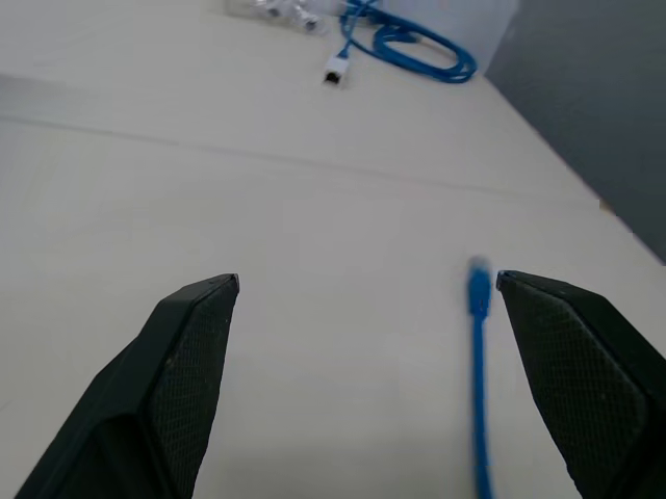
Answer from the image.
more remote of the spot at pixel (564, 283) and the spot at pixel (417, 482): The spot at pixel (417, 482)
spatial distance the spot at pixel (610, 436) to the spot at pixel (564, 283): 32 millimeters
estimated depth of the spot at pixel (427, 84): 495 millimeters
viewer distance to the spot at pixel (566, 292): 78 millimeters
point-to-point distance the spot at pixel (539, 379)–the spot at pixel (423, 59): 566 millimeters
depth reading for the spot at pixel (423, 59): 562 millimeters
